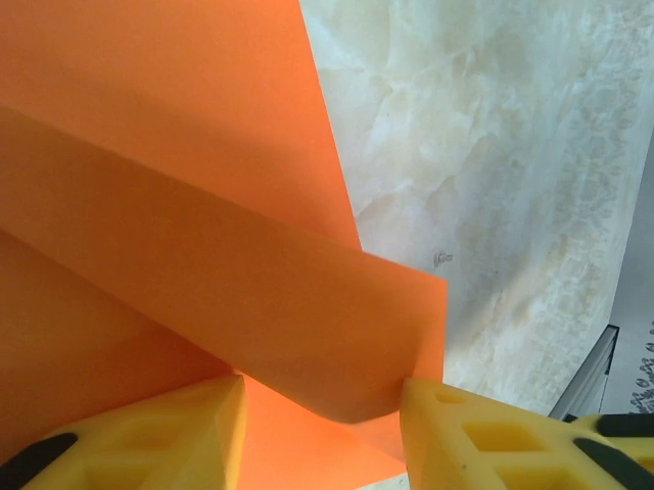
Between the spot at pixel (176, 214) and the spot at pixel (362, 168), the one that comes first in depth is the spot at pixel (176, 214).
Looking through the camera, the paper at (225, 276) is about 0.076 meters away.
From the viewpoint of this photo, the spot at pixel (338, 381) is 0.094 meters away.
